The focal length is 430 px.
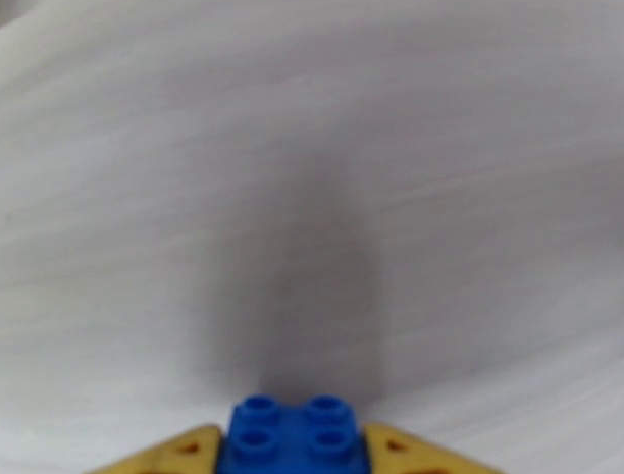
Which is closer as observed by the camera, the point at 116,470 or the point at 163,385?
the point at 116,470

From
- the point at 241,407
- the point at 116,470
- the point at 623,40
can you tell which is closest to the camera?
the point at 116,470

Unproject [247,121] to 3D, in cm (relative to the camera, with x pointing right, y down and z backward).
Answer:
(-1.7, -3.0, -10.9)

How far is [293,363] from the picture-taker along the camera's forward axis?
114 mm

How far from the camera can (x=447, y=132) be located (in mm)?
109

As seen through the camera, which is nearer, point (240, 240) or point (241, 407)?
point (241, 407)

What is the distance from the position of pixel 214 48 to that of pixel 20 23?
7.5 centimetres

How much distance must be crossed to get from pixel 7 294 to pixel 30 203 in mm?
32

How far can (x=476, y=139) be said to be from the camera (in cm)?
11.0

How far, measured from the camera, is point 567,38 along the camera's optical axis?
4.22 inches

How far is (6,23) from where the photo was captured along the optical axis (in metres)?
0.103

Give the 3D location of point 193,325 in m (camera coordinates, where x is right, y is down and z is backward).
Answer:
(-0.033, 0.024, -0.113)

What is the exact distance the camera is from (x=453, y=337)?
11.5 centimetres

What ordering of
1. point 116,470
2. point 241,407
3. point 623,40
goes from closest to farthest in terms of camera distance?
point 116,470
point 241,407
point 623,40

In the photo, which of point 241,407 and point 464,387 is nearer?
point 241,407

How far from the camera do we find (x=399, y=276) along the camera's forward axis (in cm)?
11.3

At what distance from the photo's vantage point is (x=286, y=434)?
82 millimetres

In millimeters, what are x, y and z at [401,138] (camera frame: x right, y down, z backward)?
(24, -26, -109)

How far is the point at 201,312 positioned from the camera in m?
0.113

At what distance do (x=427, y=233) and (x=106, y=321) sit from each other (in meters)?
0.094

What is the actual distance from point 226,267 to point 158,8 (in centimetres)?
7.8

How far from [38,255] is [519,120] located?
0.150 m

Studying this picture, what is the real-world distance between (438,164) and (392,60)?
0.031 meters
